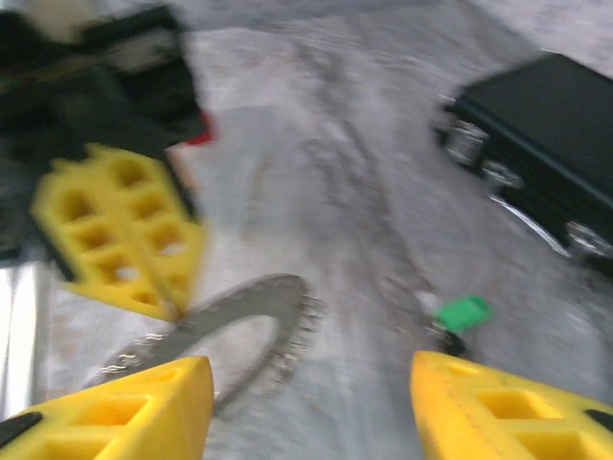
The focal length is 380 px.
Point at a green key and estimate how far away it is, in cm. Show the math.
Location: (463, 313)
Edge pixels: (457, 299), (467, 328)
Span in the image = √((467 - 457)² + (328 - 299)²) = 31 px
True span ≈ 2.4 cm
Distance = focal length · true span / span in the image = 380 · 2.4 / 31 = 29.4 cm
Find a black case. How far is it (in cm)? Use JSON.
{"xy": [531, 126], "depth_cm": 35.5}
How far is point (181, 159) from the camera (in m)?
0.399
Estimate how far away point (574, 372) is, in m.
0.279
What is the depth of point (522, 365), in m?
0.280
